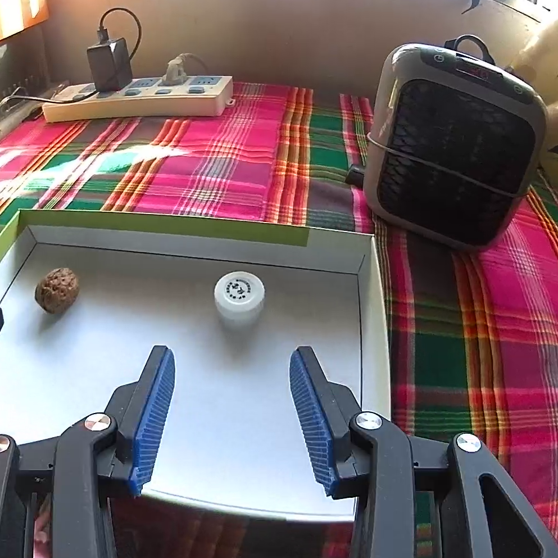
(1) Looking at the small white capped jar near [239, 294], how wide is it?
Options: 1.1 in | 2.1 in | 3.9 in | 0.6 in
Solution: 1.1 in
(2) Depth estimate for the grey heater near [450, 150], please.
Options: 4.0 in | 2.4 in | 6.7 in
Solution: 6.7 in
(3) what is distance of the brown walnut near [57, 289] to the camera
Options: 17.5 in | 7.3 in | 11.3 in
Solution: 7.3 in
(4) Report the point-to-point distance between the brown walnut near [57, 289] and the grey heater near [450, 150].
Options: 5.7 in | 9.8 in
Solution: 9.8 in
